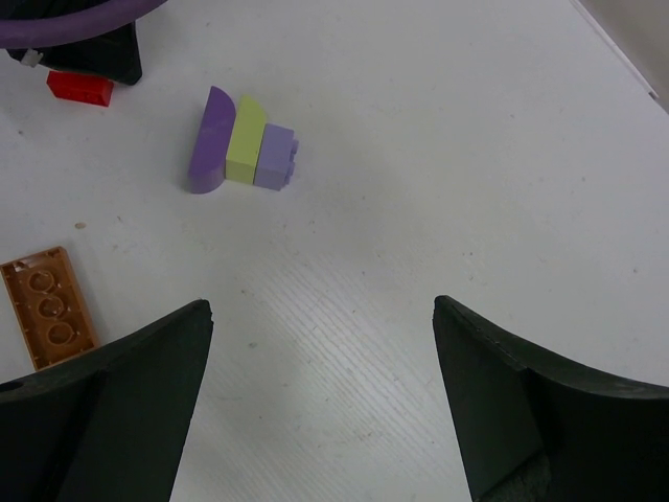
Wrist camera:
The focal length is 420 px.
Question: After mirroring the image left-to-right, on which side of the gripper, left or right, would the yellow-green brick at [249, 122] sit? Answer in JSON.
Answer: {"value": "right"}

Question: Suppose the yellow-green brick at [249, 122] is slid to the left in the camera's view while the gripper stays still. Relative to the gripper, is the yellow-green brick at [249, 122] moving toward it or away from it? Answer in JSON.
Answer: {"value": "away from it"}

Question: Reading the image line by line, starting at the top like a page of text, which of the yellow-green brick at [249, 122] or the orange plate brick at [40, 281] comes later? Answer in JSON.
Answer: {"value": "the orange plate brick"}

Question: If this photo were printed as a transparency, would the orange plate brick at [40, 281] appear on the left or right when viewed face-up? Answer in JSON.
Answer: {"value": "left"}

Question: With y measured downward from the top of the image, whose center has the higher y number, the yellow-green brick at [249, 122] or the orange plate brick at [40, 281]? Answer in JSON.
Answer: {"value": "the orange plate brick"}

